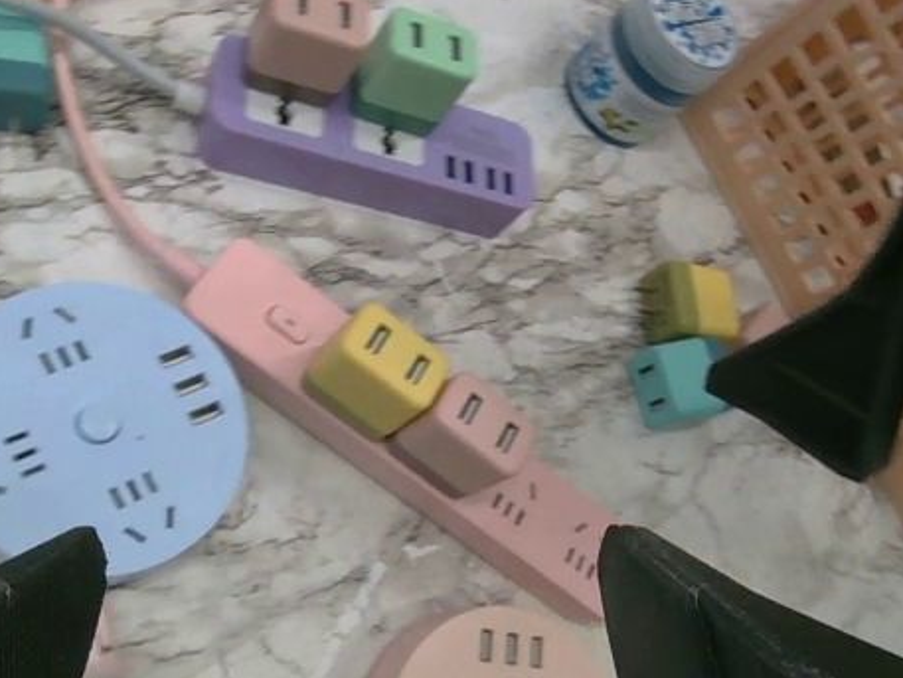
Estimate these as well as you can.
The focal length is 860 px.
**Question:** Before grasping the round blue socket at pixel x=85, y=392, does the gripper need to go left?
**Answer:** yes

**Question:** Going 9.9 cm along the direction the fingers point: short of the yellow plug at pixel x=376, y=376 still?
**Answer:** yes

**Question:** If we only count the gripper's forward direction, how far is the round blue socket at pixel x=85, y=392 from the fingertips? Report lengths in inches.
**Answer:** 4.9 in

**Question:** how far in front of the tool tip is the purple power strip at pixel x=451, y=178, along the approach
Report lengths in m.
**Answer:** 0.264 m

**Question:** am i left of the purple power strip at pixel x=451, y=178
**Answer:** yes

